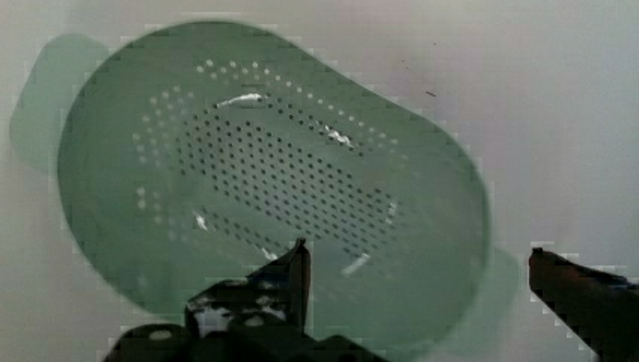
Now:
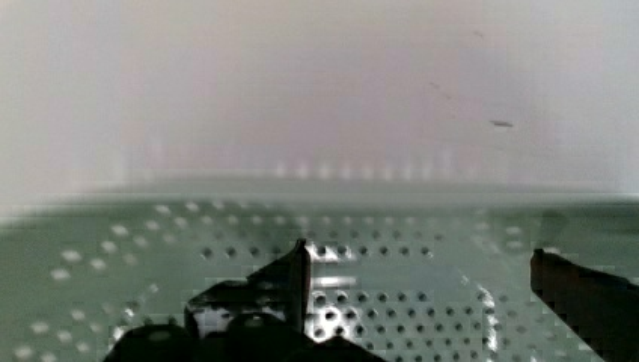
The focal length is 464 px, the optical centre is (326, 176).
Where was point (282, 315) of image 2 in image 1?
on the gripper
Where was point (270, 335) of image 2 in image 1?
on the gripper
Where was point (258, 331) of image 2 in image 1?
on the gripper
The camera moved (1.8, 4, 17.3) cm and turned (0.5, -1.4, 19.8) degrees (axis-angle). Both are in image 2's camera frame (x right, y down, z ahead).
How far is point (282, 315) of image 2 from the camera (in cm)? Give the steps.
In image 1: it moves with the camera, so can't triangulate
Depth by eye ≈ 11.0 cm
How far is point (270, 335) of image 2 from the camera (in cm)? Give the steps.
In image 1: it moves with the camera, so can't triangulate
Depth by eye ≈ 9.7 cm
